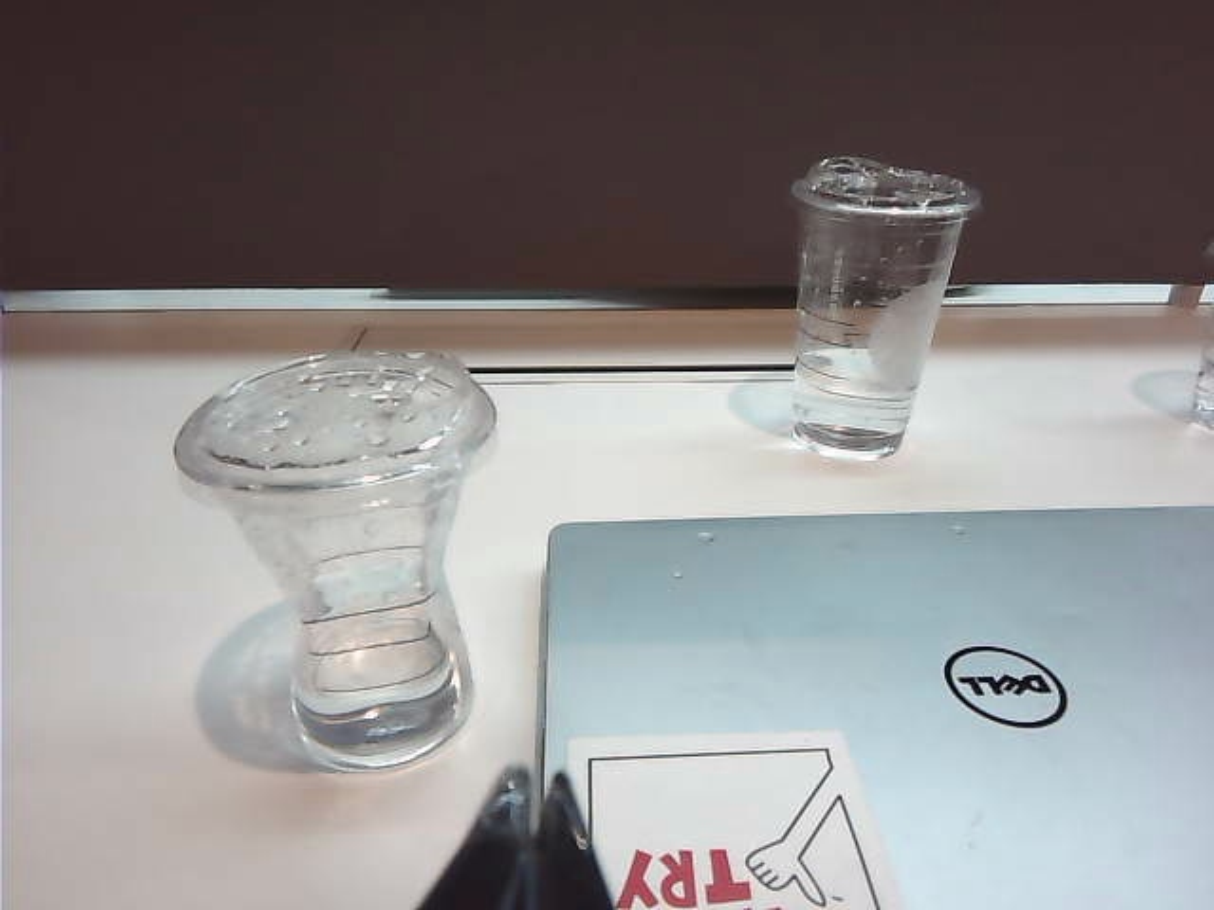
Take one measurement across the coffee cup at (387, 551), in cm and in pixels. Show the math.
Physical size: about 14.0 cm
Endpoints: (302, 360), (463, 719)
Size in the image = sqrt((463 - 302)^2 + (719 - 360)^2) = 393 px
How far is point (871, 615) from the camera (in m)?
0.339
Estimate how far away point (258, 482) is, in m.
0.229
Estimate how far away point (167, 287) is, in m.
0.697
